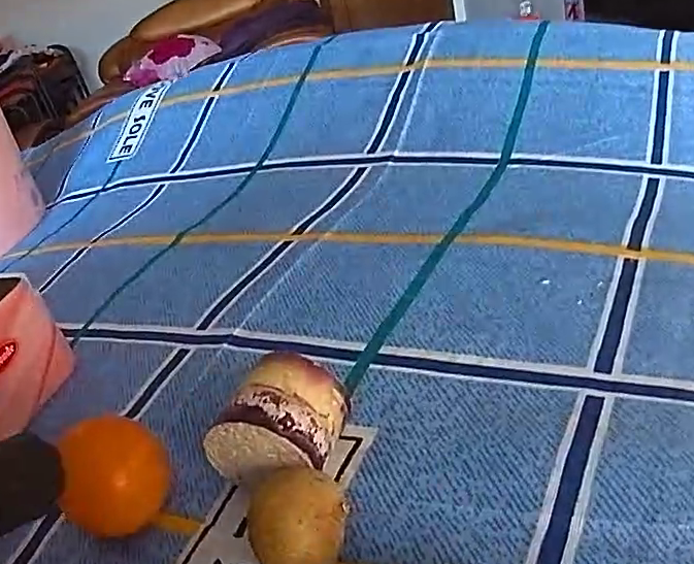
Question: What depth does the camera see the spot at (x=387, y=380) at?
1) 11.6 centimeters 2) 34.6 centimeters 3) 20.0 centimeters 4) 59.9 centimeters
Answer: 3

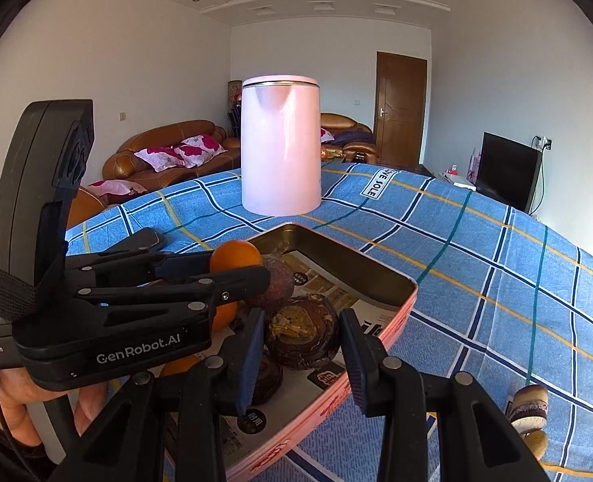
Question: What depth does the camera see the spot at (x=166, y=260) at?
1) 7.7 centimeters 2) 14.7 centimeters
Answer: 2

